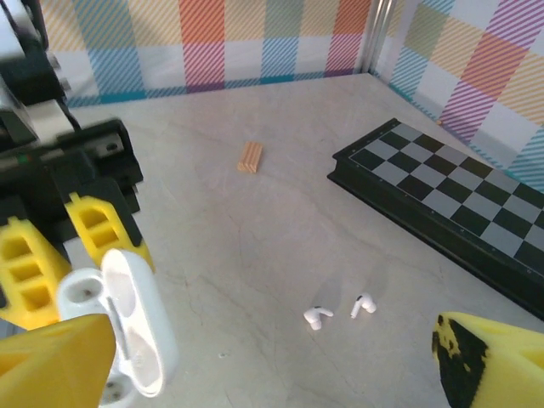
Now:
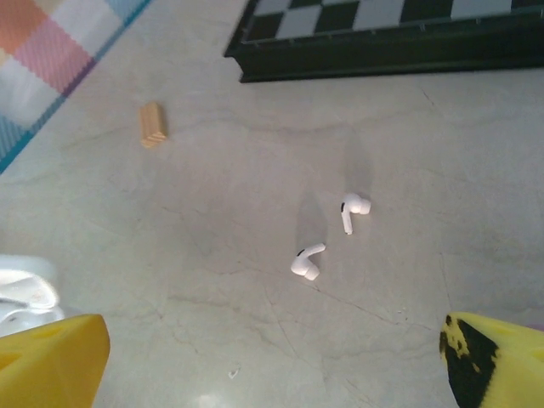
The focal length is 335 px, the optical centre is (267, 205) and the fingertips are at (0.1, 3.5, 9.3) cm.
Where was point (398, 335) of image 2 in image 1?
[352, 399]
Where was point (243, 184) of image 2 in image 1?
[295, 239]
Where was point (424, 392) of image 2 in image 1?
out of view
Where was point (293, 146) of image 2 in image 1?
[342, 240]
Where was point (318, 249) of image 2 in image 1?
[328, 313]
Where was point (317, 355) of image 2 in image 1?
[291, 380]
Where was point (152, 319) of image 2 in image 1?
[179, 281]
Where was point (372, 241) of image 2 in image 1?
[364, 332]
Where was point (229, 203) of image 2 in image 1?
[278, 244]
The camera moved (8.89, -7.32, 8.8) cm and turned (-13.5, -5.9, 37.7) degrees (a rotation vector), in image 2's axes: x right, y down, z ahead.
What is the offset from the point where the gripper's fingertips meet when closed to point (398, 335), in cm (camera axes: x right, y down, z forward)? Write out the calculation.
Match in image 1: (352, 399)
Lens distortion: small
Without the rotation = (352, 399) rotated by (13.5, 5.9, -37.7) degrees = (454, 219)
Disparity in y = 219 - 335 = -116 px
Pixels from centre = 219 - 205 = 14 px
Depth = (focal length * move down - pixels from centre * move ahead) / disparity = (335 * (-7.32) - 14 * 8.8) / (-116) = (-2452.2 - 123.2) / (-116) = -2575.4 / (-116) = 22.2 cm
Right of the camera = (x - centre x) * depth / focal length = (398 - 267) * 22.2 / 335 = 8.7 cm
Down from the camera = (y - centre y) * depth / focal length = (335 - 205) * 22.2 / 335 = 8.6 cm
Offset = (right, down, depth) - fingertips = (8.7, 8.6, 22.2) - (0.1, 3.5, 9.3) = (8.6, 5.1, 12.9) cm
Is that point where the fingertips would close? no
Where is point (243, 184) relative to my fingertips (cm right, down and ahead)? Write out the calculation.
Match in image 1: (295, 239)
Lens distortion: small
Without the rotation = (295, 239) rotated by (13.5, 5.9, -37.7) degrees = (318, 129)
Disparity in x = 318 - 243 = 75 px
Pixels from centre = 318 - 267 = 51 px
Depth = (focal length * move right - pixels from centre * move ahead) / disparity = (335 * 8.89 - 51 * 8.8) / 75 = (2978.15 - 448.8) / 75 = 2529.35 / 75 = 33.7 cm
Right of the camera = (x - centre x) * depth / focal length = (243 - 267) * 33.7 / 335 = -2.4 cm
Down from the camera = (y - centre y) * depth / focal length = (184 - 205) * 33.7 / 335 = -2.1 cm
Offset = (right, down, depth) - fingertips = (-2.4, -2.1, 33.7) - (0.1, 3.5, 9.3) = (-2.5, -5.6, 24.4) cm
Is that point where the fingertips would close? no
